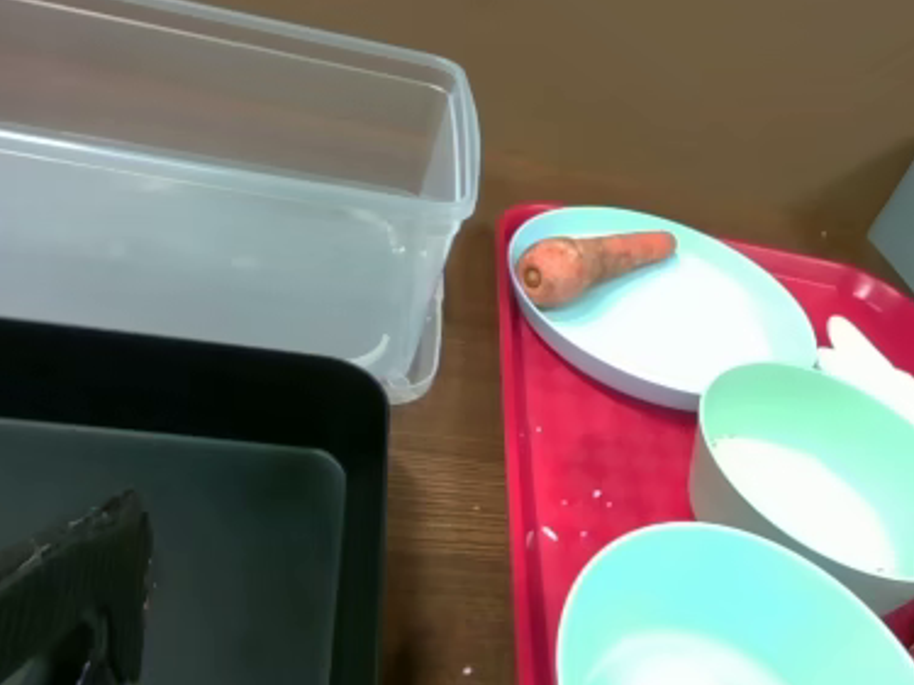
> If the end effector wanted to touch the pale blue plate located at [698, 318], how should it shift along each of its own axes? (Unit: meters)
0.092 meters right; 0.173 meters down; 0.338 meters forward
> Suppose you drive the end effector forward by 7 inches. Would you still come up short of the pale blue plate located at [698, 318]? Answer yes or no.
yes
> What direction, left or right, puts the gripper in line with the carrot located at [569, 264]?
right
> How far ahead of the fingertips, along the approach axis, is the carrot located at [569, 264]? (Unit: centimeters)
approx. 30.7 centimeters
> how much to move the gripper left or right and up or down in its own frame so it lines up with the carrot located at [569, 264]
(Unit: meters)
0.013 meters right; 0.121 meters down
